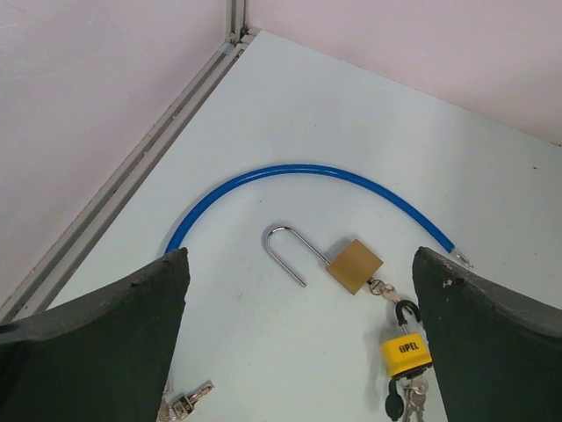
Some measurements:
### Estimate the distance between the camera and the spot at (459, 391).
Roughly 10.3 centimetres

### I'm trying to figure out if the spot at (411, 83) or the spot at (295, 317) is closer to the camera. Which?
The spot at (295, 317)

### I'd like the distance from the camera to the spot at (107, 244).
Roughly 43.2 centimetres

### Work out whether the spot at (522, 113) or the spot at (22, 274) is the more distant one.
The spot at (522, 113)

